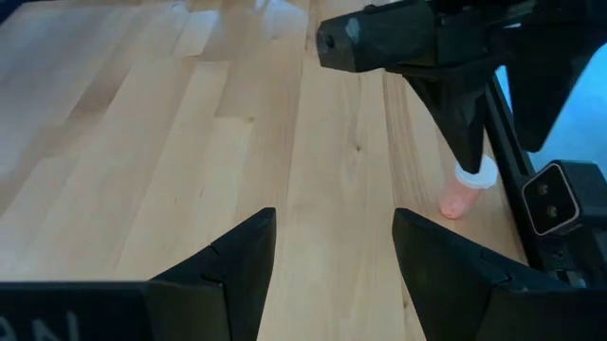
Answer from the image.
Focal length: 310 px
lateral gap to the pink bottle near [467, 185] = 0.099 m to the right
